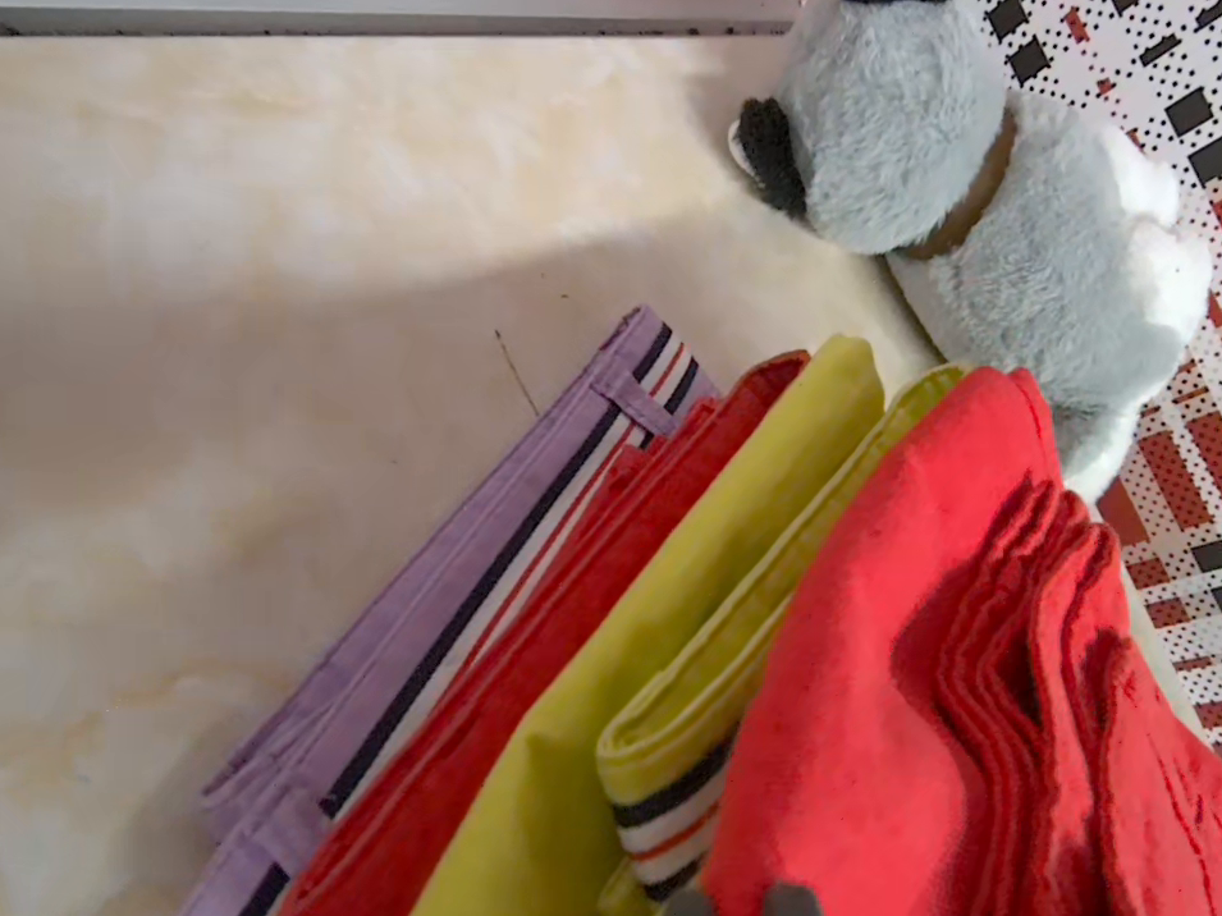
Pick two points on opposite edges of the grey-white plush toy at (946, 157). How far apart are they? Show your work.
True span ~ 22.7 cm
Opposite edges: (798, 18), (1172, 370)
Apparent span = sqrt((1172 - 798)**2 + (370 - 18)**2) = 514 px
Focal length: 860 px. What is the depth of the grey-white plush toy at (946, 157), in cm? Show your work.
Depth = focal length * true span / apparent span = 860 * 22.7 / 514 = 38.0 cm
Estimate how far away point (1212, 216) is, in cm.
53.0
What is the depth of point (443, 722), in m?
0.191
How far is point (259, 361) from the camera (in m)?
0.220
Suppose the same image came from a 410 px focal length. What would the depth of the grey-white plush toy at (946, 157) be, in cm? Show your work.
Depth = focal length * true span / apparent span = 410 * 22.7 / 514 = 18.1 cm
